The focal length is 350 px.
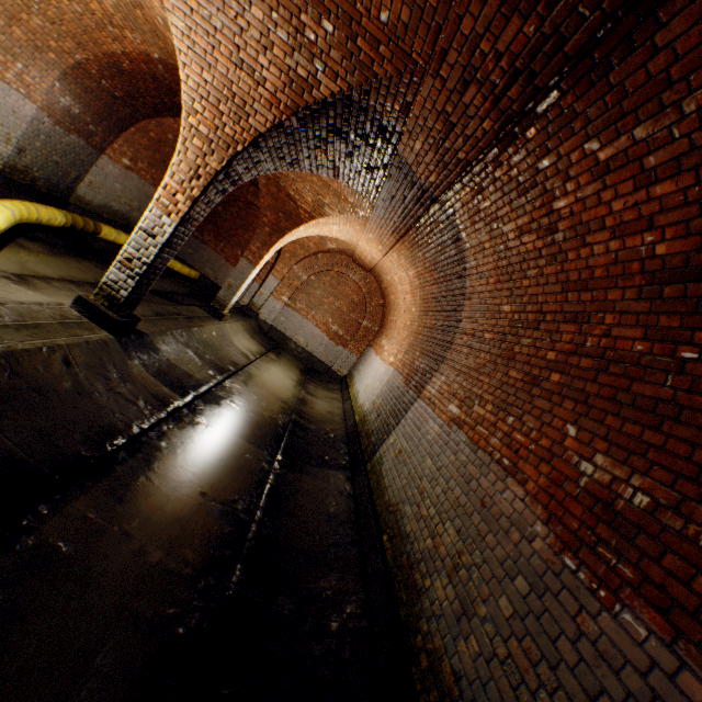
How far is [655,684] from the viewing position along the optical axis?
1574 mm

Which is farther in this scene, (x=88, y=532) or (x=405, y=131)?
(x=405, y=131)

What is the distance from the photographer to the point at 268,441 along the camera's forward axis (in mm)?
6402

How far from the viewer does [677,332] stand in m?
2.20

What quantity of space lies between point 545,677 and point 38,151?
39.2ft

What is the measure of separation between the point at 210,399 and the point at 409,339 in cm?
499

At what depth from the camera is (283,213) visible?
933 cm

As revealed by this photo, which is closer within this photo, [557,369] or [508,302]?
[557,369]

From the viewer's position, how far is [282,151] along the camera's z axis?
199 inches

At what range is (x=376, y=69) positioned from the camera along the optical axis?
3438mm

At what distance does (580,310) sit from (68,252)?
33.8 feet

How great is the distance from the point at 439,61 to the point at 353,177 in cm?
340

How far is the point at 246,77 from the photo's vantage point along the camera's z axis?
4141mm

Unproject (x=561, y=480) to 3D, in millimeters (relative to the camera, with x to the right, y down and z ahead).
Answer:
(1572, 973, 2627)

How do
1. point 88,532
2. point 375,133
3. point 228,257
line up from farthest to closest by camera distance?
point 228,257 → point 375,133 → point 88,532

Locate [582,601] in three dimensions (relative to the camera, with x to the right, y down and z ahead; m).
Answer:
(1.34, 1.45, 2.03)

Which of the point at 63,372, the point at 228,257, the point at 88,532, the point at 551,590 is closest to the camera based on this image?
the point at 551,590

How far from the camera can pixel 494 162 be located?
3619mm

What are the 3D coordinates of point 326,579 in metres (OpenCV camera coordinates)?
(-0.26, 2.42, 3.71)

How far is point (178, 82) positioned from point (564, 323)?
9826 millimetres

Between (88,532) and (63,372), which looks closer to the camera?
(88,532)

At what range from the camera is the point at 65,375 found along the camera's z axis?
12.6 ft

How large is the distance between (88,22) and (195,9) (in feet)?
15.6
